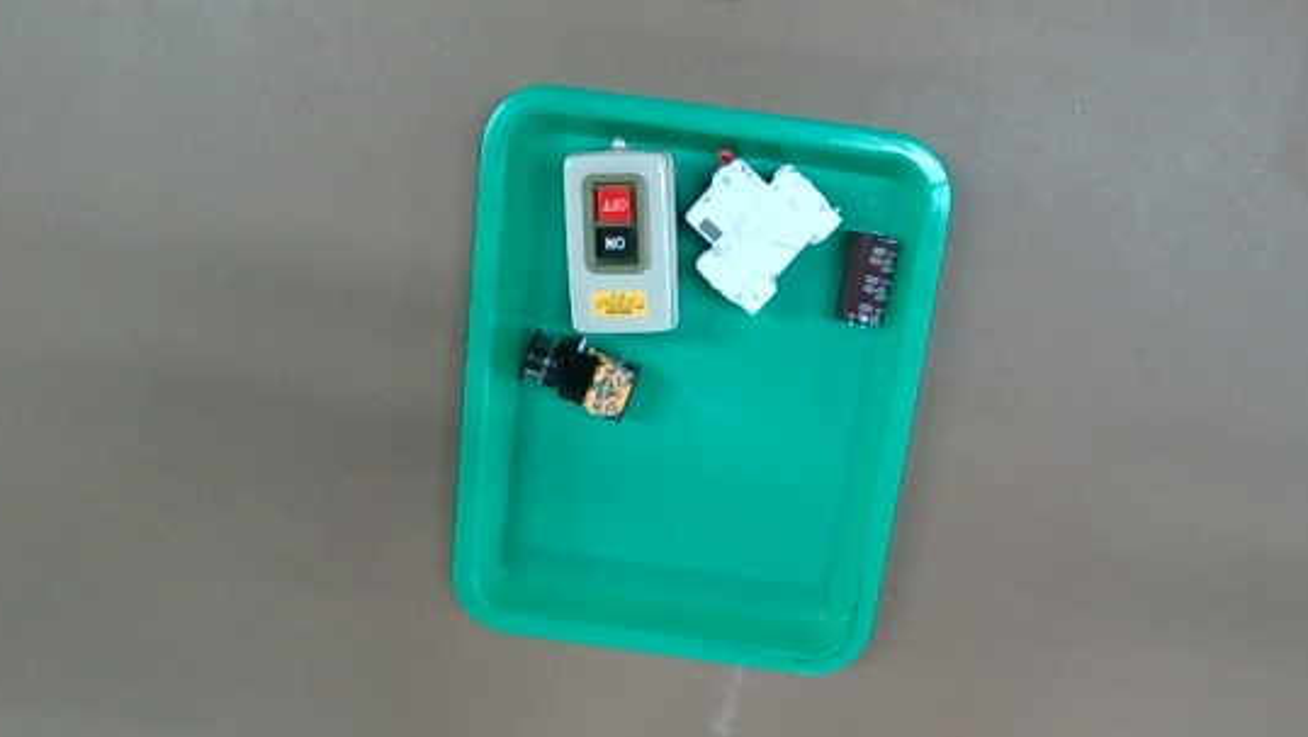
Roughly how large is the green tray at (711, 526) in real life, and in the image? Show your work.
Real size ~ 33.3 cm
Opposite edges: (650, 650), (725, 110)
Size in pixels = sqrt((725 - 650)**2 + (650 - 110)**2) = 545 px
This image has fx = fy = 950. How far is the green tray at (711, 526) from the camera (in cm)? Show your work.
Distance from the camera = focal length * real size / size in pixels = 950 * 33.3 / 545 = 58.0 cm
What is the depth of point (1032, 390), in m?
0.575
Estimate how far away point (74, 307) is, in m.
0.588
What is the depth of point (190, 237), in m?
0.573
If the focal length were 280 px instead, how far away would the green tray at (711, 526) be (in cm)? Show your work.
Distance from the camera = focal length * real size / size in pixels = 280 * 33.3 / 545 = 17.1 cm
